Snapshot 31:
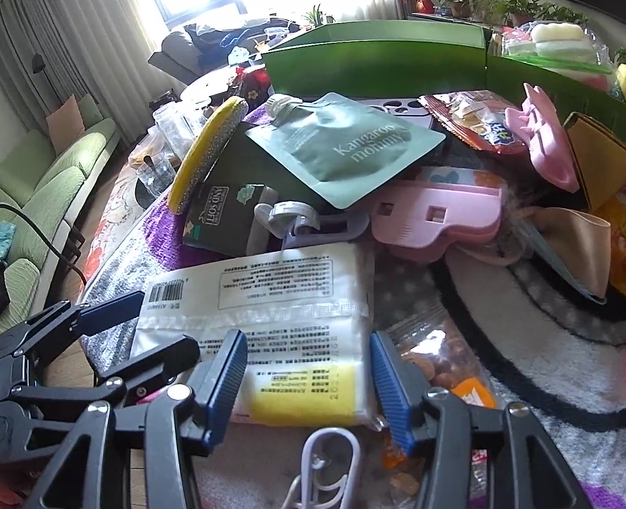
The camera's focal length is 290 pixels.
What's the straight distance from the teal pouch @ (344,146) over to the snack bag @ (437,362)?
127 mm
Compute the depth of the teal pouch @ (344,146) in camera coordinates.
163 mm
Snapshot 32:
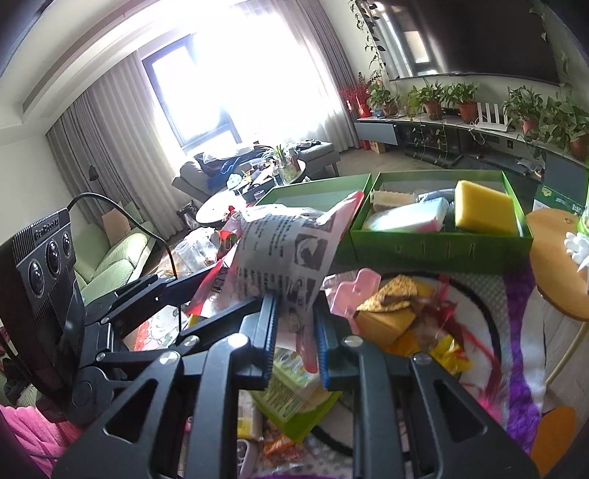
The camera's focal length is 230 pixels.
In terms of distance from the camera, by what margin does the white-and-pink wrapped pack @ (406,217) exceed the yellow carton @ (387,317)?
108 mm
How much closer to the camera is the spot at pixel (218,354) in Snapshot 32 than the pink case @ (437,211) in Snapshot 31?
69 mm
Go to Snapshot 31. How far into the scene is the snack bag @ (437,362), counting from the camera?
108 mm
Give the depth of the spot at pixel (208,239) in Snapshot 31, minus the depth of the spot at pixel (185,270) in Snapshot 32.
-655 mm
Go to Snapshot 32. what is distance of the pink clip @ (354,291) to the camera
237 mm
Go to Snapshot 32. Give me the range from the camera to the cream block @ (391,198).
366 mm
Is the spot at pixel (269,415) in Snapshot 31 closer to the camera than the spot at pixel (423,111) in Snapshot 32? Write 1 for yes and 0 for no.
1
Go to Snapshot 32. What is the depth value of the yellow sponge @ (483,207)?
215 mm
